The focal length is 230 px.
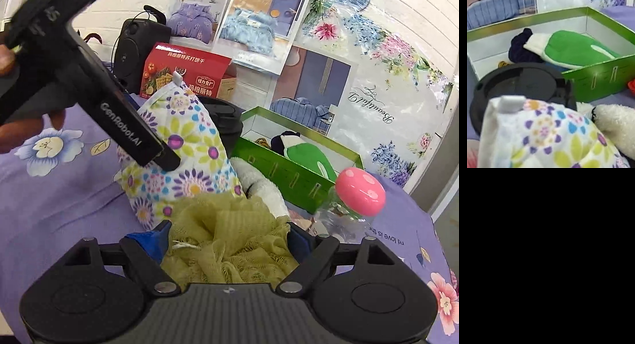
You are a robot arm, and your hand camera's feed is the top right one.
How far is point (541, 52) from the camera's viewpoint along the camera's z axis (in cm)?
36.9

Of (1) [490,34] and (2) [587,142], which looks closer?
(2) [587,142]

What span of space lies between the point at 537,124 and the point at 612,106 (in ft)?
0.466

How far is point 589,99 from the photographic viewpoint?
0.345m

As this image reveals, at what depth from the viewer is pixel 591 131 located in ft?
0.511

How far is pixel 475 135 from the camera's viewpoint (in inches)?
11.46

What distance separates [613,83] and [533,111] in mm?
247

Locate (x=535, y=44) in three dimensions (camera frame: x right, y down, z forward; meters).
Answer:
(-0.024, -0.065, 0.377)

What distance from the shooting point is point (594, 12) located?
1.570 feet

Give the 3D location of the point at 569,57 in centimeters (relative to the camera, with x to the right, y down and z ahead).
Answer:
(2.8, -4.1, 35.7)

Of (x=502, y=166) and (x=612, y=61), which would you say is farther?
(x=612, y=61)

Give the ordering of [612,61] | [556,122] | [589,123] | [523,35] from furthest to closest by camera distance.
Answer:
1. [523,35]
2. [612,61]
3. [589,123]
4. [556,122]

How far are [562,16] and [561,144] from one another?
0.396 meters

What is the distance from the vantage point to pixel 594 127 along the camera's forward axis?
0.534ft

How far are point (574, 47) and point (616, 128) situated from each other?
17.0 centimetres

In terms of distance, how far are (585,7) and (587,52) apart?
0.191 m

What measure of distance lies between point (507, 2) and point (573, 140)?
425 mm

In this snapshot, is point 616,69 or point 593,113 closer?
point 593,113

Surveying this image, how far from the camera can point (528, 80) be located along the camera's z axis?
18.5 centimetres

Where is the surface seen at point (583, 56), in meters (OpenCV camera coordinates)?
(0.048, -0.042, 0.350)

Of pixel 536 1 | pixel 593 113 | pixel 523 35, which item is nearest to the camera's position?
pixel 593 113

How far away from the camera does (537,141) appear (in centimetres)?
12.3

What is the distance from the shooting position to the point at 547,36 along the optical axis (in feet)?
1.274
